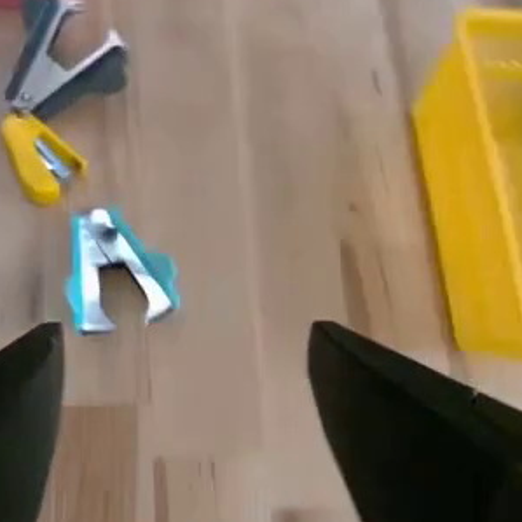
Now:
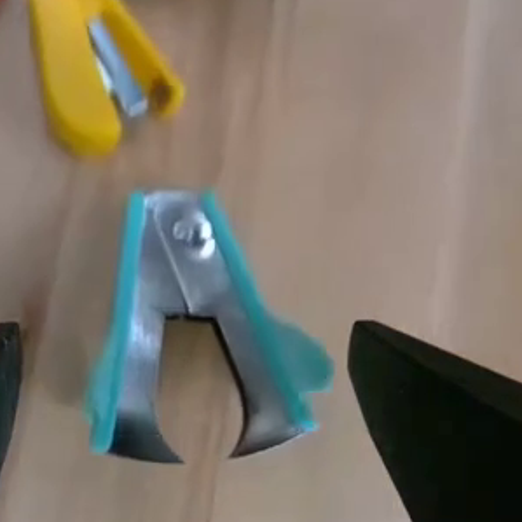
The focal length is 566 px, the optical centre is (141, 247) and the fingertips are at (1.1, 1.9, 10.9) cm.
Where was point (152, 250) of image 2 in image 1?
[86, 239]
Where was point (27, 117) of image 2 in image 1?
[12, 192]
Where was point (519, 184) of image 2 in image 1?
[278, 166]
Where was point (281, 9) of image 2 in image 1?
[131, 109]
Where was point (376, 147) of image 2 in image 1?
[196, 165]
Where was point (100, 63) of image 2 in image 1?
[43, 158]
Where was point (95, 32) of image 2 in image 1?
[37, 144]
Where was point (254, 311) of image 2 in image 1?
[142, 255]
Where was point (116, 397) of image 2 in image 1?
[82, 299]
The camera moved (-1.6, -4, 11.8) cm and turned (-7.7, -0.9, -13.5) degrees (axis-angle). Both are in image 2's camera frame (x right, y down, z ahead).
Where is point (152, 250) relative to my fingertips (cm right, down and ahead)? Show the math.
In image 1: (86, 239)
Lens distortion: small
With the camera's turn undone = (86, 239) rotated by (7.7, 0.9, 13.5) degrees = (107, 151)
Disparity in y = 151 − 250 = -99 px
Pixels from centre = 151 − 247 = -96 px
Depth = (focal length × move down − pixels from centre × move ahead) ÷ disparity = (566 × (-4) − (-96) × 11.8) ÷ (-99) = (-2264 − (-1132.8)) ÷ (-99) = -1131.2 ÷ (-99) = 11.4 cm
Right of the camera = (x − centre x) × depth ÷ focal length = (152 − 141) × 11.4 ÷ 566 = 0.2 cm
Down from the camera = (y − centre y) × depth ÷ focal length = (250 − 247) × 11.4 ÷ 566 = 0.1 cm
Offset = (right, down, depth) − fingertips = (0.2, 0.1, 11.4) − (1.1, 1.9, 10.9) = (-0.9, -1.8, 0.5) cm
Between the fingers? maybe
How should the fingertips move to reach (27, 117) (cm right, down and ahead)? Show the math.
In image 1: (12, 192)
Lens distortion: small, but the shift is too small to rely on once the turn is undone
Depth ≈ 12.7 cm
Right of the camera = (x − centre x) × depth ÷ focal length = (27 − 141) × 12.7 ÷ 566 = -2.6 cm
Down from the camera = (y − centre y) × depth ÷ focal length = (117 − 247) × 12.7 ÷ 566 = -2.9 cm
Offset = (right, down, depth) − fingertips = (-2.6, -2.9, 12.7) − (1.1, 1.9, 10.9) = (-3.7, -4.8, 1.8) cm
Between the fingers? no
